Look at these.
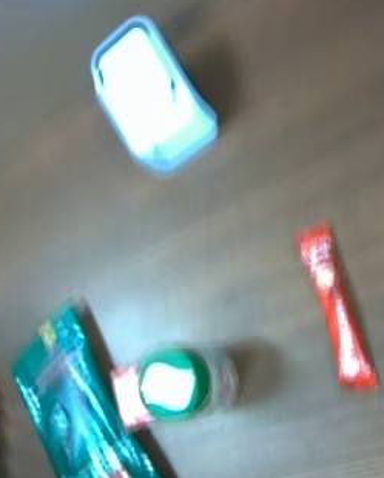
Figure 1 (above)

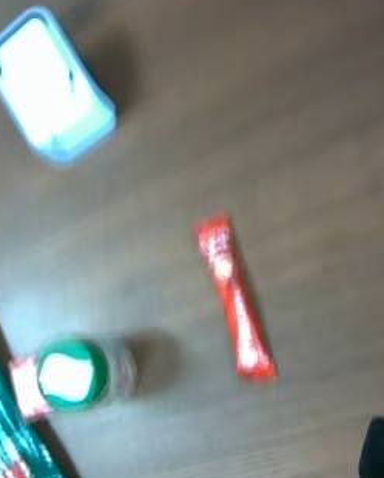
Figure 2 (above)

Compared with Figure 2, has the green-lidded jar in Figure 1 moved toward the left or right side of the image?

right

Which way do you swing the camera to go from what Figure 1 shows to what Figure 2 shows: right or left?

right

